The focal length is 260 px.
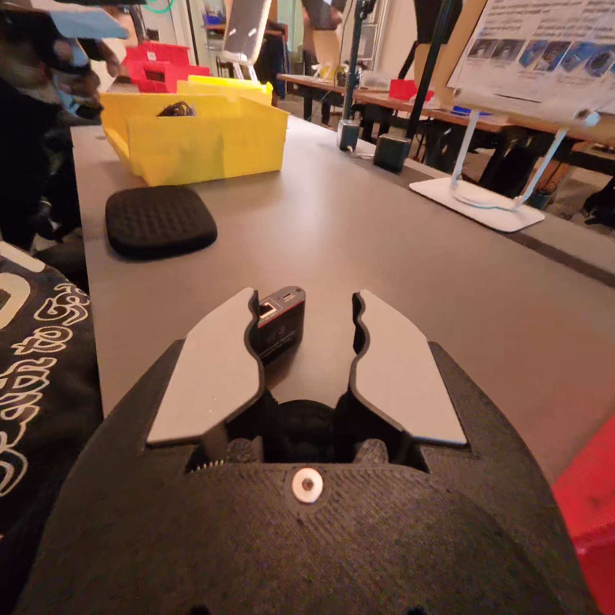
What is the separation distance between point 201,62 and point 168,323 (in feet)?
19.83

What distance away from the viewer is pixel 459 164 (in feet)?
1.77

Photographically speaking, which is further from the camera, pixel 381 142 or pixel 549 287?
pixel 381 142

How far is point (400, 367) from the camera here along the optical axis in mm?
82

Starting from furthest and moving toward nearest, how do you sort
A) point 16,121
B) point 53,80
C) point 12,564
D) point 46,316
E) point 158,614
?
point 16,121 > point 53,80 > point 46,316 > point 12,564 > point 158,614

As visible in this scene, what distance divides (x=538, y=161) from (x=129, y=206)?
9.575 ft

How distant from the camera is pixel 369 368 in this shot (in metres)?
0.08

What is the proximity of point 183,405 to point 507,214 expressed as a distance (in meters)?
0.61

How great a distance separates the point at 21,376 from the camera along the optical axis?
0.576 ft

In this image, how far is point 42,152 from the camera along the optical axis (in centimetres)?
35.5

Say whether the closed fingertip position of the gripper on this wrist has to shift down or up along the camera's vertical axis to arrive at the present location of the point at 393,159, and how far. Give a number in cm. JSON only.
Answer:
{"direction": "up", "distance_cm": 35.5}

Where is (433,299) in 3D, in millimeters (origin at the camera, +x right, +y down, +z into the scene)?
(144, -9, 296)

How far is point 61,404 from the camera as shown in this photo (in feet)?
0.58

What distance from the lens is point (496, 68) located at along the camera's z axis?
41.1 centimetres

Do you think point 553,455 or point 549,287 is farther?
point 549,287

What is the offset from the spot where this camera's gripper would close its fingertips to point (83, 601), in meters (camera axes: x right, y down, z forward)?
(-0.032, 0.051, -0.108)

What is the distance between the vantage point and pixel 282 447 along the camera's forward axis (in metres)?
0.16

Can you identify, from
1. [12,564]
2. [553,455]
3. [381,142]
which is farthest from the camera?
[381,142]

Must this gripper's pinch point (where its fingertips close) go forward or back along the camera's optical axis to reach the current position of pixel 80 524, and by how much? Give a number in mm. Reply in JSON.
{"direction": "back", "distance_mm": 97}

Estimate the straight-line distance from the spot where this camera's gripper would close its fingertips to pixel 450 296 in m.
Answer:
0.23

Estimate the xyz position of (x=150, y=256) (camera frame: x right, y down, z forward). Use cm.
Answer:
(-18.7, -6.0, 30.6)

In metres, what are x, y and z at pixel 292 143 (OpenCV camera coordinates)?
(-0.041, -0.462, 0.730)

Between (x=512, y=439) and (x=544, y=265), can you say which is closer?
(x=512, y=439)

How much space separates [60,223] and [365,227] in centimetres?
114.0

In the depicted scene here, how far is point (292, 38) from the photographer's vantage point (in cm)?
486.1

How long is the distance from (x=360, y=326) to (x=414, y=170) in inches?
27.35

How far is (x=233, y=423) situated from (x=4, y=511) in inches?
7.25
